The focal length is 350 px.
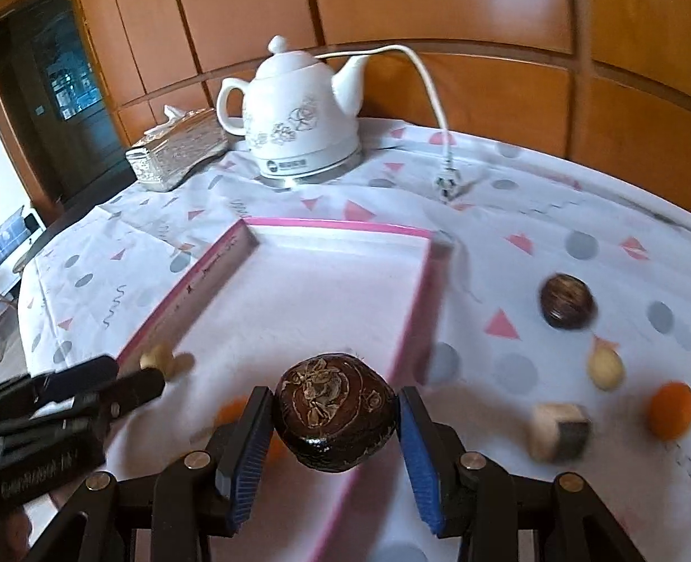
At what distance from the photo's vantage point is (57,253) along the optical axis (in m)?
0.47

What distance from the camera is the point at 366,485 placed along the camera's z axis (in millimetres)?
154

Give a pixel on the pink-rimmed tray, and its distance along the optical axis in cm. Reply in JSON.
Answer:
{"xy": [342, 226], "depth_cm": 28.7}

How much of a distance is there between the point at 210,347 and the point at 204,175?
1.303ft

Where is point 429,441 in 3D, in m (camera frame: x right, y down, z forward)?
(0.023, 0.042, 0.083)

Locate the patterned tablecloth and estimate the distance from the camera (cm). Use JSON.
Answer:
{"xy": [593, 225], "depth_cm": 27.8}

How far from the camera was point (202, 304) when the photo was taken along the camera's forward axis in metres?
0.28

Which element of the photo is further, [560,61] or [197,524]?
[560,61]

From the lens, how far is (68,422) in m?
0.10

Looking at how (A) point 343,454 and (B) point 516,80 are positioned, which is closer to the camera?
(A) point 343,454

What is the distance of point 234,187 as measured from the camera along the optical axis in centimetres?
45.6

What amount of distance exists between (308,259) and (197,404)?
6.03 inches

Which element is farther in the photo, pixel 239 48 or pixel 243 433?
pixel 239 48

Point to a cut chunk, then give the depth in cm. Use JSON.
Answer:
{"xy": [559, 431], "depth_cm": 13.4}

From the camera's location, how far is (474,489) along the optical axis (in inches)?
2.56

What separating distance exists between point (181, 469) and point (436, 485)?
0.198ft

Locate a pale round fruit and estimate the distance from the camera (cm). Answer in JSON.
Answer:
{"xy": [605, 368], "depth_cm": 16.6}

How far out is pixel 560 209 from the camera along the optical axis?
12.00 inches

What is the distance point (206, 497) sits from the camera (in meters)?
0.06

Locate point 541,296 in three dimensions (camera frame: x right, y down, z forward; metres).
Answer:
(0.141, 0.009, 0.220)

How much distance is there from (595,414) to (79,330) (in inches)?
18.15
